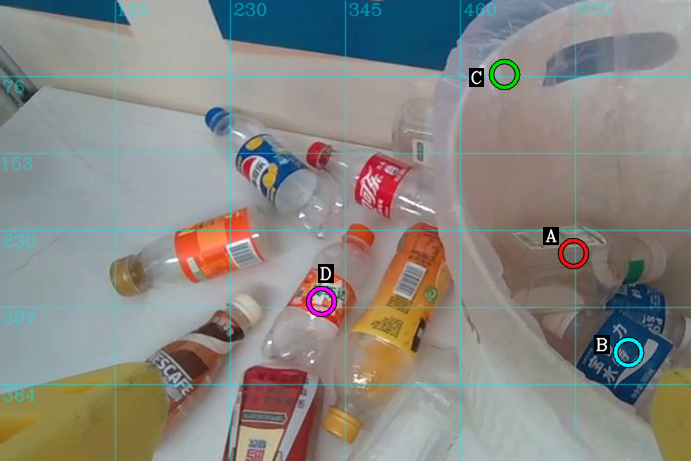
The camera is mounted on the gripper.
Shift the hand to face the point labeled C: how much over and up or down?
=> Right: 5.1 cm / up: 2.0 cm.
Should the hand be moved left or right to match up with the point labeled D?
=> Left.
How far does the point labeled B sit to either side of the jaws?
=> Right: 16.1 cm.
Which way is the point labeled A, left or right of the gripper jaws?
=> Right.
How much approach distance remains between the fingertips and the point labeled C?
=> 19.7 cm.
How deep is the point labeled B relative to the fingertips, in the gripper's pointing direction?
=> 20.5 cm.
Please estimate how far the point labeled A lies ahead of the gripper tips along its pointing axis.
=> 25.2 cm.
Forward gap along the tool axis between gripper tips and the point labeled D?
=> 29.0 cm.
